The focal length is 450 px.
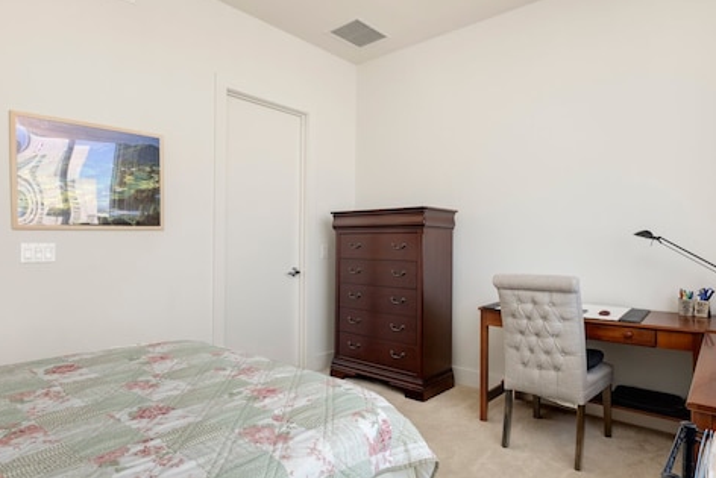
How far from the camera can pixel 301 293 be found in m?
4.09

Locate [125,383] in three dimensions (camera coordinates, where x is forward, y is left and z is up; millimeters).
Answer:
(1660, 832, -517)

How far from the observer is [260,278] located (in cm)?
381

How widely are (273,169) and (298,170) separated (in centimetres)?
27

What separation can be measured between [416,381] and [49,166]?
8.98ft

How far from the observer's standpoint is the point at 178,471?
1.03m

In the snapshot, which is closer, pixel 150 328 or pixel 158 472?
pixel 158 472

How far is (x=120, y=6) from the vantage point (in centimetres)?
294

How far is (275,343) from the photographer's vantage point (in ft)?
12.8

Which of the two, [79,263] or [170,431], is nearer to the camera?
[170,431]

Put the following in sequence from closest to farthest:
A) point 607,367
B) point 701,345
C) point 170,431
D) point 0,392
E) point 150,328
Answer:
point 170,431 < point 0,392 < point 701,345 < point 607,367 < point 150,328

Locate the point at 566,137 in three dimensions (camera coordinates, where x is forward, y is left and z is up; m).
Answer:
(3.19, -1.50, 0.73)

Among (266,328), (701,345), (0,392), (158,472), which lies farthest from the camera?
(266,328)

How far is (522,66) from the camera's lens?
341 centimetres

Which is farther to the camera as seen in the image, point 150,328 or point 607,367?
point 150,328

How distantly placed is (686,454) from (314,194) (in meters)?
3.49

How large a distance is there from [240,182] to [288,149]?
0.59 meters

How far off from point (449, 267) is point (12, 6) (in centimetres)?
321

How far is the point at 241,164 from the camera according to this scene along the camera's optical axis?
3.69m

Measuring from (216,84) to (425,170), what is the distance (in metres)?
1.82

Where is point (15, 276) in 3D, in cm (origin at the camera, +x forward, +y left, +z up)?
(251, 182, -20)

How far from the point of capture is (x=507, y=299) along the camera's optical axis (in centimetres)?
258

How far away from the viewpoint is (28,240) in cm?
255
